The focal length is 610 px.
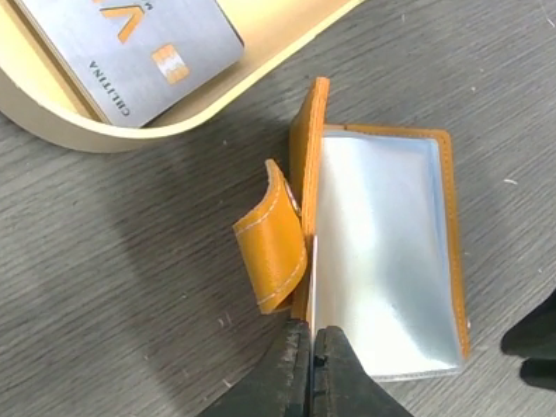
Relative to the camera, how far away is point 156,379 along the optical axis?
19.9cm

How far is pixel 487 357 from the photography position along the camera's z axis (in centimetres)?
28.4

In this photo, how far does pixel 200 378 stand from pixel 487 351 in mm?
151

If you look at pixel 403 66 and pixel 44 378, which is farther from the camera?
pixel 403 66

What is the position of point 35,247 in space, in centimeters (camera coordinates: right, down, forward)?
(-7.1, 1.2, 18.4)

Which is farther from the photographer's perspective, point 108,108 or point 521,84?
point 521,84

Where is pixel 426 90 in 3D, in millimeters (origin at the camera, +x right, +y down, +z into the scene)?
(67, -52, 273)

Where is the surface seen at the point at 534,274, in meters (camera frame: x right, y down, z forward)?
(0.134, 0.034, 0.306)

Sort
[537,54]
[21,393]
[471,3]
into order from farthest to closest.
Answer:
[537,54] → [471,3] → [21,393]

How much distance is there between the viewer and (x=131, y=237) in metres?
0.198

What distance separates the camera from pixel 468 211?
282mm

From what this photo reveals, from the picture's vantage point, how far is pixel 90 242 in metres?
0.192

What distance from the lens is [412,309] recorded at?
0.231 m

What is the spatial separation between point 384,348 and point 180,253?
0.083m

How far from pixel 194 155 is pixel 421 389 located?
0.143m

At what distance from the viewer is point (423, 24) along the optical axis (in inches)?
10.81

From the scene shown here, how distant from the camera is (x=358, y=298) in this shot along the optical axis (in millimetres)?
221

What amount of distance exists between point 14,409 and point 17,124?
0.267 ft

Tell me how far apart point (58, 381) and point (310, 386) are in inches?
4.43

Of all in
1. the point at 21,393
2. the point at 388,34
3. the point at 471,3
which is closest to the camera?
the point at 21,393

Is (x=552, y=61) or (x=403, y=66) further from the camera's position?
(x=552, y=61)

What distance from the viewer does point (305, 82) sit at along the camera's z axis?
239mm
